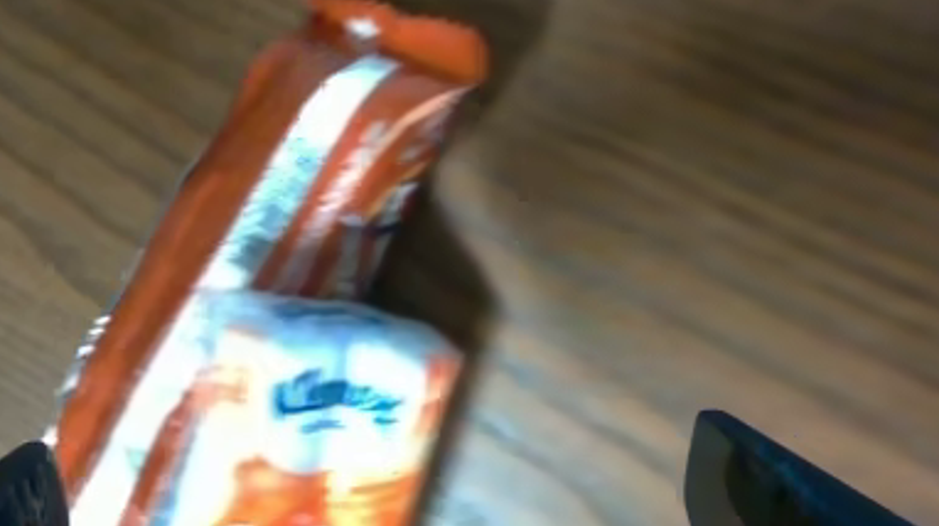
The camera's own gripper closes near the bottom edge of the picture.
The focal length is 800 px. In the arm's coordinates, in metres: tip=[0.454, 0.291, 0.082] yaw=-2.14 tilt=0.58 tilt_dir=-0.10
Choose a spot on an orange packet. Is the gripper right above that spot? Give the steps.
Orange packet: at (315, 188)
Where the gripper would land: (447, 414)
Gap right in the picture: about -0.026 m
Gap up in the picture: about 0.045 m
Picture right, in the arm's axes = (cos(yaw), sin(yaw)) = (cos(-2.14), sin(-2.14)) = (-0.539, -0.842)
Picture up, in the arm's axes = (-sin(yaw), cos(yaw)) = (0.842, -0.539)
Move = gap right * picture right + gap up * picture up = -0.026 * (-0.539, -0.842) + 0.045 * (0.842, -0.539) = (0.052, -0.002) m
New position = tip + move = (0.454, 0.291) + (0.052, -0.002) = (0.506, 0.289) m
Length of the move = sqrt(0.052^2 + (-0.002)^2) = 0.052 m
Lined up (within 0.02 m)? 0.052 >= 0.02, so no
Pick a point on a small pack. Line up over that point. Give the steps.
Small pack: at (315, 485)
Where the gripper would land: (447, 414)
Gap right in the picture: about -0.021 m
Gap up in the picture: about -0.011 m
Picture right, in the arm's axes = (cos(yaw), sin(yaw)) = (cos(-2.14), sin(-2.14)) = (-0.539, -0.842)
Picture up, in the arm's axes = (-sin(yaw), cos(yaw)) = (0.842, -0.539)
Move = gap right * picture right + gap up * picture up = -0.021 * (-0.539, -0.842) + (-0.011) * (0.842, -0.539) = (0.002, 0.024) m
New position = tip + move = (0.454, 0.291) + (0.002, 0.024) = (0.456, 0.315) m
Length of the move = sqrt(0.002^2 + 0.024^2) = 0.024 m
Already lined up (within 0.02 m)? 0.024 >= 0.02, so no
